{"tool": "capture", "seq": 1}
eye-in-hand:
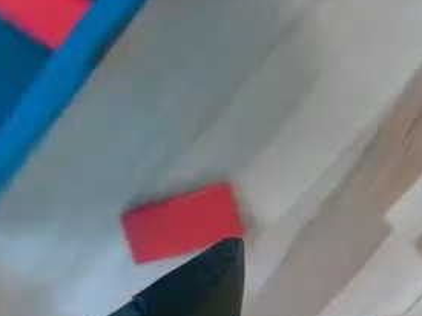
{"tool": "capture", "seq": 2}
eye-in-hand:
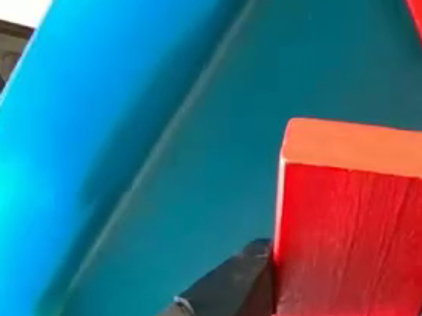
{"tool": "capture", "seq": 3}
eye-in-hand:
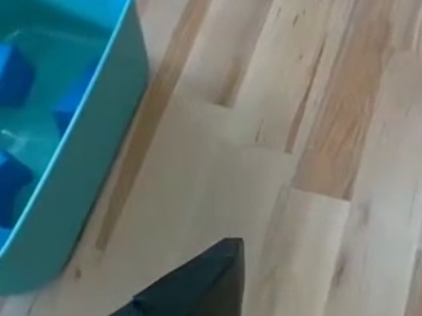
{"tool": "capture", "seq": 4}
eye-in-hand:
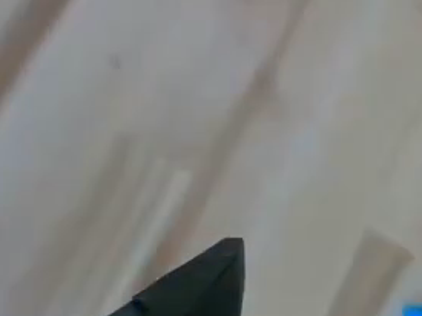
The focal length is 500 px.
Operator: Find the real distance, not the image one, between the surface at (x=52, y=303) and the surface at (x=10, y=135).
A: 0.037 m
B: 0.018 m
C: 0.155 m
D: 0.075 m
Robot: D
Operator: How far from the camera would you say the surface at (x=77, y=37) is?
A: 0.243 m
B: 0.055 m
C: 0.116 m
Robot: A
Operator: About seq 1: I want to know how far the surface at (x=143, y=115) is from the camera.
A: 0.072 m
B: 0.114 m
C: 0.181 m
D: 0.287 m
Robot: D
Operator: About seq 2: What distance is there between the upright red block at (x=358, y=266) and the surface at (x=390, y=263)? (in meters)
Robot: 0.006 m
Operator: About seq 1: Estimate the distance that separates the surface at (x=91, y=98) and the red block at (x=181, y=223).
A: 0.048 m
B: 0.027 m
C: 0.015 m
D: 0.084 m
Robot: D
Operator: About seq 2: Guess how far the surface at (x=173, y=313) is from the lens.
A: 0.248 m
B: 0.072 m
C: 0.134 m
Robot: B
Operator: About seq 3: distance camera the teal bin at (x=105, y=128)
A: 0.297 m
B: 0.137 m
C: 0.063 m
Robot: A
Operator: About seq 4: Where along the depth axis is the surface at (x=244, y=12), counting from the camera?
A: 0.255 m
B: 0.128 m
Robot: A
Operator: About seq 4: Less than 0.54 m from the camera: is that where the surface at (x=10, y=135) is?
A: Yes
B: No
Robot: A
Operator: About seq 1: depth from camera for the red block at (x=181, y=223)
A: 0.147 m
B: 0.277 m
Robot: B
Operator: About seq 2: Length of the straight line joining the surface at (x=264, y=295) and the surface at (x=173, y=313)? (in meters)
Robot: 0.021 m
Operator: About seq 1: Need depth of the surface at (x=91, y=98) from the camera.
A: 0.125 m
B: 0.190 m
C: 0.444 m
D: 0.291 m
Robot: D
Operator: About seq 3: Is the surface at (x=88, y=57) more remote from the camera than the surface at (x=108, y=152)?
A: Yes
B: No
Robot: A
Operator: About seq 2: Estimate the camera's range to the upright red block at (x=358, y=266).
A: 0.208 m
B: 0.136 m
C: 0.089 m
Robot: C
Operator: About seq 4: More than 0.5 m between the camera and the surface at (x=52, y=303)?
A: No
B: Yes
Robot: A
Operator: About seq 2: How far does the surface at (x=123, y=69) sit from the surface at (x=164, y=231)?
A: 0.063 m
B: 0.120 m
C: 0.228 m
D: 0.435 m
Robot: A
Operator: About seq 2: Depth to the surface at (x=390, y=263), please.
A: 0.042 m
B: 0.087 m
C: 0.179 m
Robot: B
